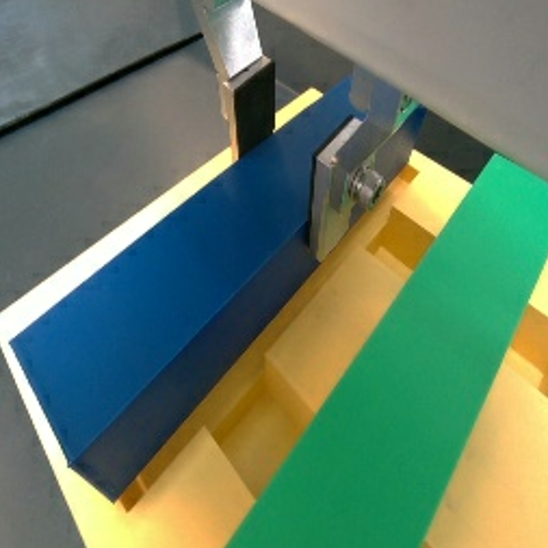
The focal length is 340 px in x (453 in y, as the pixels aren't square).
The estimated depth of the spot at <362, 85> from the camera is 0.11 meters.
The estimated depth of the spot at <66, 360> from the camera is 0.09 meters.
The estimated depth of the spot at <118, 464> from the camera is 0.10 meters.
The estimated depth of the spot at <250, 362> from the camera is 0.15 meters.
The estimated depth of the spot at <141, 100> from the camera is 0.35 meters.
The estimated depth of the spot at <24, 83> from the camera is 0.32 meters.
